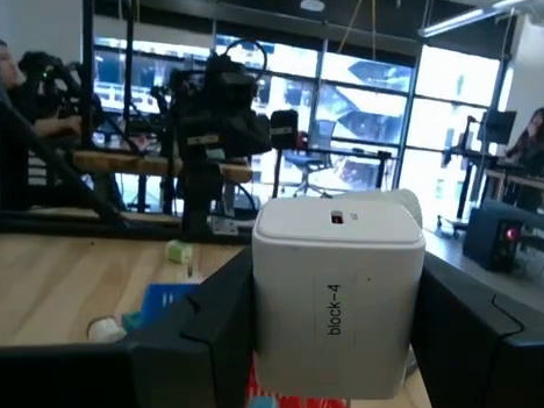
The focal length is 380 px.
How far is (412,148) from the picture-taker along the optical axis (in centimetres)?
424.1

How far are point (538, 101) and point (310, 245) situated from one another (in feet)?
15.598

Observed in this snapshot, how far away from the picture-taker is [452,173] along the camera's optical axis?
155.43 inches

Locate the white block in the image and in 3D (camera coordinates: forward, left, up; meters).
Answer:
(336, 298), at (0.084, -0.015, -0.021)

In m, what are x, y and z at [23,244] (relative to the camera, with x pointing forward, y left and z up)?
(0.657, 0.412, -0.068)

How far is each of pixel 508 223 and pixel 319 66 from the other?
2472 millimetres

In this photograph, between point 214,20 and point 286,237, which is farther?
point 214,20

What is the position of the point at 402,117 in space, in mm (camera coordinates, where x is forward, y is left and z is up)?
(4266, -1509, 993)

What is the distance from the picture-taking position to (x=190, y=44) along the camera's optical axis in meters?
3.810

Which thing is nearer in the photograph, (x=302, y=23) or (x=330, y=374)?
(x=330, y=374)

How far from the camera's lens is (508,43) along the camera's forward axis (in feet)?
13.401

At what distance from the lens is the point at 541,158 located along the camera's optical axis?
3.275 m

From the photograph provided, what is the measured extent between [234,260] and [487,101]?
195.13 inches

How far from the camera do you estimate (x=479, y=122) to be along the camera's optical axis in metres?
3.597

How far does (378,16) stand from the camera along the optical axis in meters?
4.072

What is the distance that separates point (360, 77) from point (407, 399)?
420.9 centimetres

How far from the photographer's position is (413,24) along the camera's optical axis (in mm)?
4104

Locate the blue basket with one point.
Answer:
[170,301]

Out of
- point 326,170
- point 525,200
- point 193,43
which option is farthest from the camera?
point 326,170
